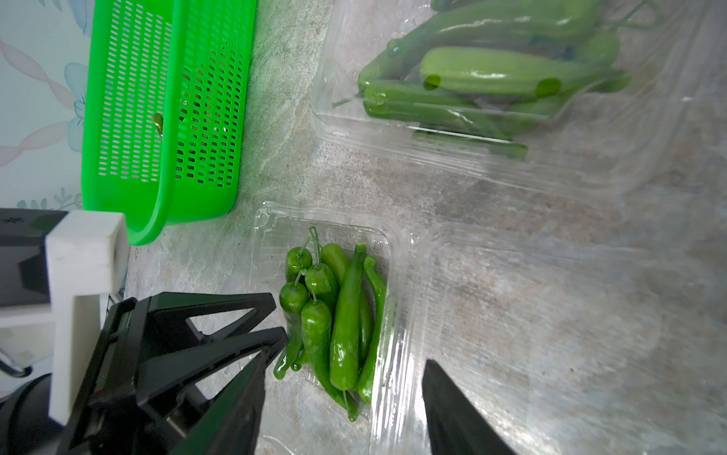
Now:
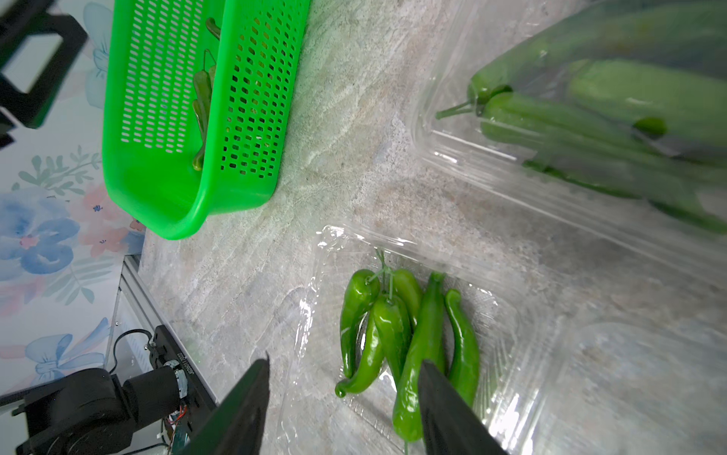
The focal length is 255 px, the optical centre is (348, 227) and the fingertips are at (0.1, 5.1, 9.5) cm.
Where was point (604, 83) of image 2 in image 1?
[435, 62]
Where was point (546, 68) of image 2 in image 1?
[405, 59]
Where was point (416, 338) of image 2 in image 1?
[340, 298]
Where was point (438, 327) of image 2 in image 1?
[356, 287]
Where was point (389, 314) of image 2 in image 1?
[317, 278]
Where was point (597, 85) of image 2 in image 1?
[430, 64]
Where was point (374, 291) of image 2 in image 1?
[306, 263]
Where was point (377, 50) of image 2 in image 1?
[305, 69]
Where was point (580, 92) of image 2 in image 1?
[422, 72]
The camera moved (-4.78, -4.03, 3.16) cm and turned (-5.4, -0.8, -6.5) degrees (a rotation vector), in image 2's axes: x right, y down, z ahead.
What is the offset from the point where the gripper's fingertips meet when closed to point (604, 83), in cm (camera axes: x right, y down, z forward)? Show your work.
Same point in image 1: (435, 62)
Lens distortion: small
Corrected for the turn = (435, 62) rotated by (5.4, 0.8, 6.5) degrees = (466, 37)
Parallax in x = 466 - 604 = -138 px
Pixels from centre = 466 - 348 = 118 px
Depth = (focal length × move right - pixels from centre × move ahead) / parallax = (255 × (-4.78) - 118 × 3.16) / (-138) = (-1218.9 - 372.88) / (-138) = -1591.78 / (-138) = 11.5 cm
Right of the camera ≈ 11.6 cm
Down from the camera ≈ -6.1 cm
From the fingertips = (right, down, depth) - fingertips = (11.6, -6.1, 11.5) - (0.1, 5.1, 9.5) = (11.5, -11.2, 2.0) cm
Would closing now pinch that exact spot? no
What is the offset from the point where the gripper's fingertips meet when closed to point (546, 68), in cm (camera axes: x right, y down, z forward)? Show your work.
Same point in image 1: (405, 59)
Lens distortion: small
Corrected for the turn = (405, 59) rotated by (5.4, 0.8, 6.5) degrees = (434, 30)
Parallax in x = 434 - 546 = -112 px
Pixels from centre = 434 - 348 = 86 px
Depth = (focal length × move right - pixels from centre × move ahead) / parallax = (255 × (-4.78) - 86 × 3.16) / (-112) = (-1218.9 - 271.76) / (-112) = -1490.66 / (-112) = 13.3 cm
Right of the camera ≈ 10.4 cm
Down from the camera ≈ -7.8 cm
From the fingertips = (right, down, depth) - fingertips = (10.4, -7.8, 13.3) - (0.1, 5.1, 9.5) = (10.3, -12.9, 3.8) cm
Would closing now pinch that exact spot? no
